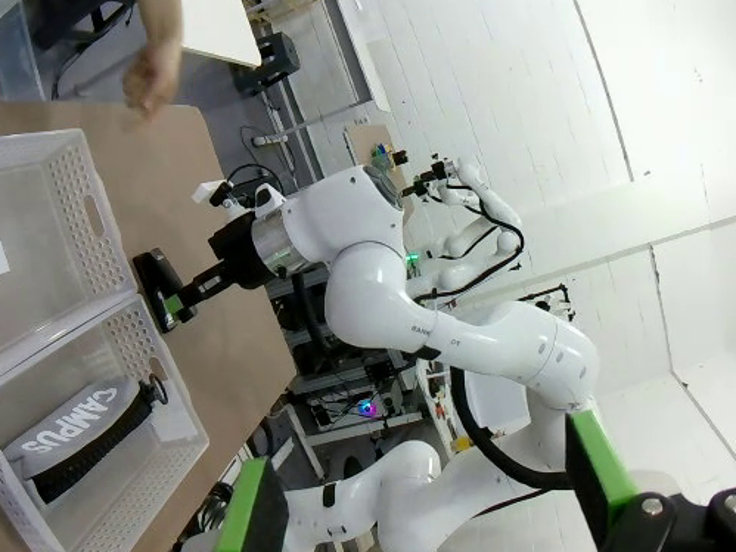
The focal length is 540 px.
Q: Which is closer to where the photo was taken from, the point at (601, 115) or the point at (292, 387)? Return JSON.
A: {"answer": "point at (292, 387)"}
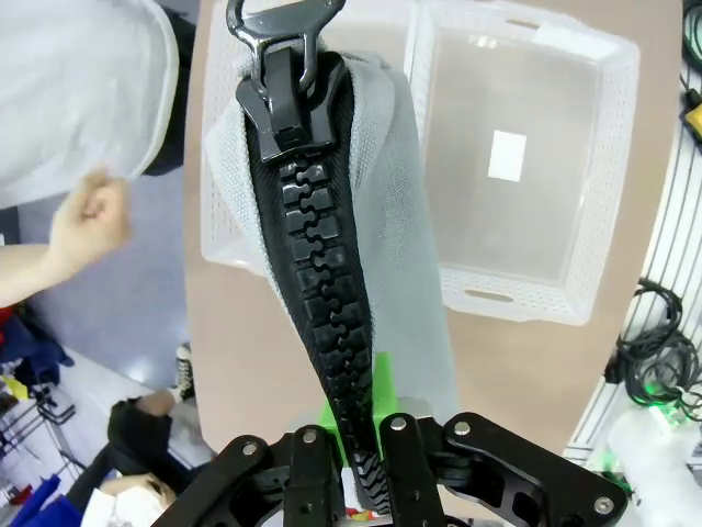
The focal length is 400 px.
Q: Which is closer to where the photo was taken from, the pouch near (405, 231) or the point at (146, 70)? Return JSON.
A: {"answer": "pouch near (405, 231)"}
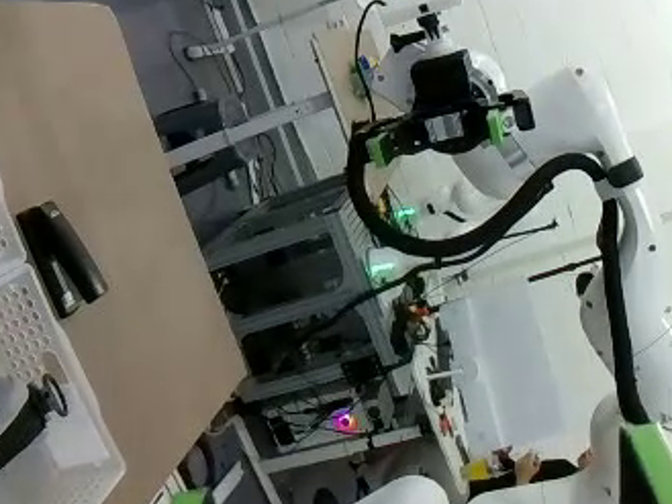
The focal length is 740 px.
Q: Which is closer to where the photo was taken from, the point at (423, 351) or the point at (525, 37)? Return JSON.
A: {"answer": "point at (423, 351)"}
